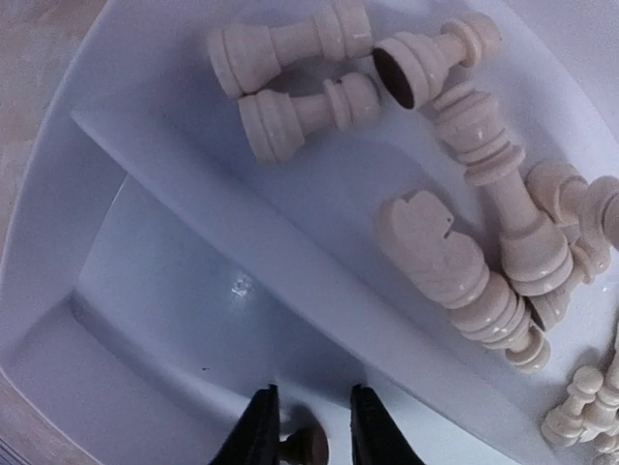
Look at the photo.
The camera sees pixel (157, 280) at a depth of 8.9 centimeters.
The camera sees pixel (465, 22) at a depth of 5.9 centimeters.
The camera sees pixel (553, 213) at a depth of 6.4 centimeters.
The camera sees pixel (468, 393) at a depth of 7.6 centimeters.
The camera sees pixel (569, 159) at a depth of 6.7 centimeters.
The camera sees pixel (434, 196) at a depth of 6.8 centimeters.
